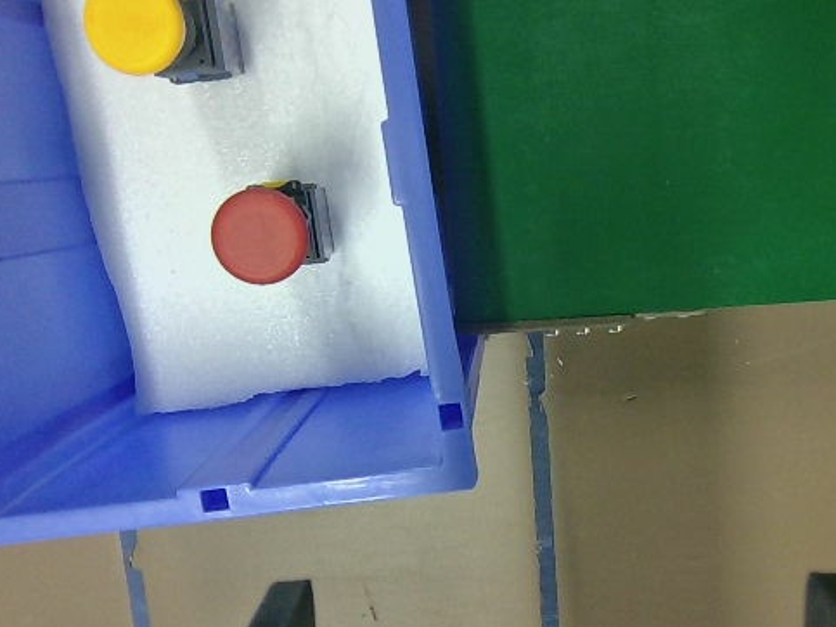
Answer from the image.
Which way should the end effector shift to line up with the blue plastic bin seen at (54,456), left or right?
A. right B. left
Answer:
B.
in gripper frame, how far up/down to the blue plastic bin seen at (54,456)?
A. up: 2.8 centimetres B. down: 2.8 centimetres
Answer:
B.
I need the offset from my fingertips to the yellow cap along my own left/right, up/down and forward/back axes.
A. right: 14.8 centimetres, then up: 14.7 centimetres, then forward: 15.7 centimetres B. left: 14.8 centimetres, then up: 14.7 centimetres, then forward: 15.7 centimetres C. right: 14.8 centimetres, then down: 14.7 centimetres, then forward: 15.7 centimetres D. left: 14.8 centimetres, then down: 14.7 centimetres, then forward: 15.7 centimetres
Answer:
B.
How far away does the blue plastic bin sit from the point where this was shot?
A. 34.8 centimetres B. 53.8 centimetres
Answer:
A.
